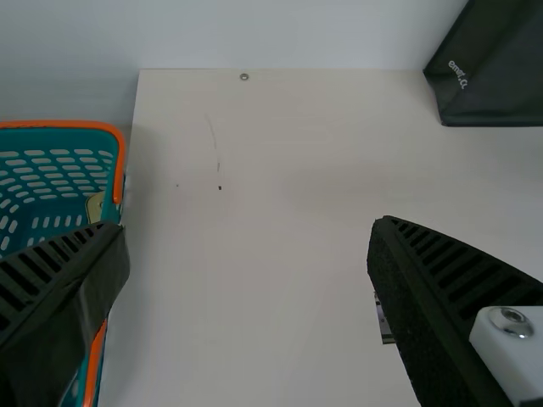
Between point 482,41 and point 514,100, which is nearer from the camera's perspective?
point 482,41

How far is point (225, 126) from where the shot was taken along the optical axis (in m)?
0.499

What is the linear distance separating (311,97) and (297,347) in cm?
37.3

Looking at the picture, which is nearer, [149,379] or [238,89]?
[149,379]

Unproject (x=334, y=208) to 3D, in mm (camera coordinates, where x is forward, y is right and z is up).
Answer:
(452, 86, -14)

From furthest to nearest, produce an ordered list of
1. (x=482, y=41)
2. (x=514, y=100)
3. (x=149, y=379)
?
(x=514, y=100) > (x=482, y=41) > (x=149, y=379)

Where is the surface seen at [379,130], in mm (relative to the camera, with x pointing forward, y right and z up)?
(519, 170, 107)

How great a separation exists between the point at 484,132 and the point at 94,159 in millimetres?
609

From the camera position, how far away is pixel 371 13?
1.598 ft

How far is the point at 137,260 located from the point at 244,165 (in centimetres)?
18.8

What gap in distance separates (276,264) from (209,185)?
14.2cm

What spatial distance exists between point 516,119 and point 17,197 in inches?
32.10

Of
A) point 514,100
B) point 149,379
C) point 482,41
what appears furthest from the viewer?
point 514,100

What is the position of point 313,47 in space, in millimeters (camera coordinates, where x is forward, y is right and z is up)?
(532, 68, 242)

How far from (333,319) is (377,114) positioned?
33.0cm

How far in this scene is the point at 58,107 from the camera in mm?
590

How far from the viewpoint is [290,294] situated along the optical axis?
397 millimetres

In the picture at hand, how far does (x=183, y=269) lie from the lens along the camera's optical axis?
0.401 meters

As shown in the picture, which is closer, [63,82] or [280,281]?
[280,281]

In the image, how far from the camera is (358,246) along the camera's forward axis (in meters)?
0.430

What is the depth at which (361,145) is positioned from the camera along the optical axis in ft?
1.650

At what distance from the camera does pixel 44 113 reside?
59.7cm

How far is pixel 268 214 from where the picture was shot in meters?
0.441
